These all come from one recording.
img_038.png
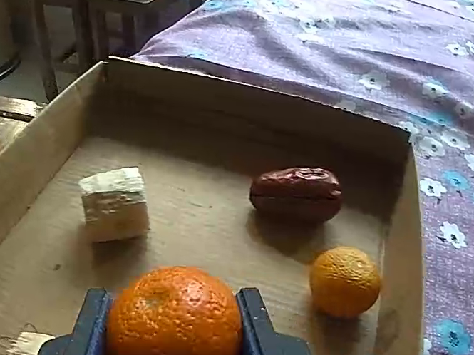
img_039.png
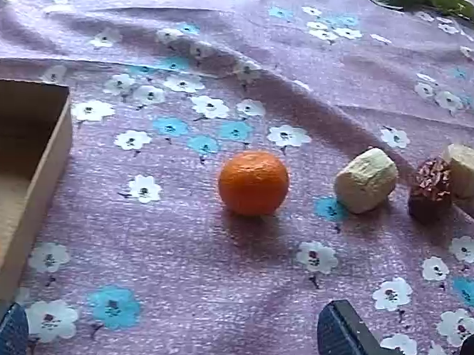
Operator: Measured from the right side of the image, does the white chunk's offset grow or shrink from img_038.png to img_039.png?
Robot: Shrink.
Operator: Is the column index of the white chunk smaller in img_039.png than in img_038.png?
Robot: No.
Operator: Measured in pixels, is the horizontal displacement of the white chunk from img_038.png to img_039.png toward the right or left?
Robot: Right.
